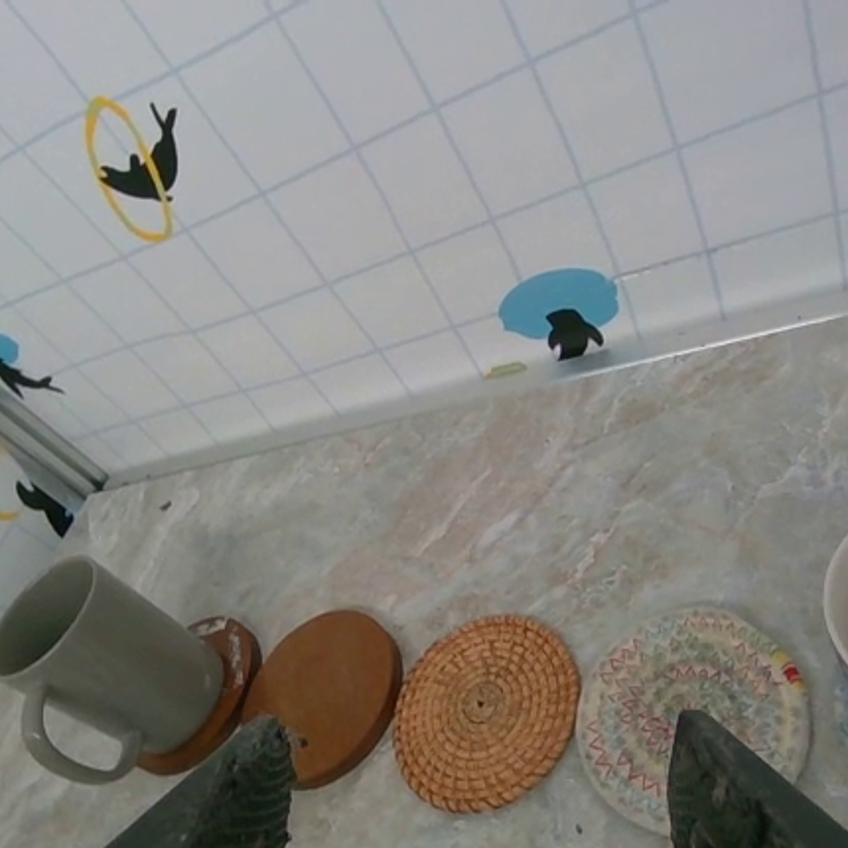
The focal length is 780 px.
Suppose a grasp at the current spot misses the grey mug near (x=85, y=645). Seen from the camera, which side of the empty grasp is the grey mug near (x=85, y=645) on, right or left?
Left.
On which side of the grey mug near (x=85, y=645), left or right as the camera sees it, should a brace go so it doesn't tip when the gripper pushes it sideways?
Left.
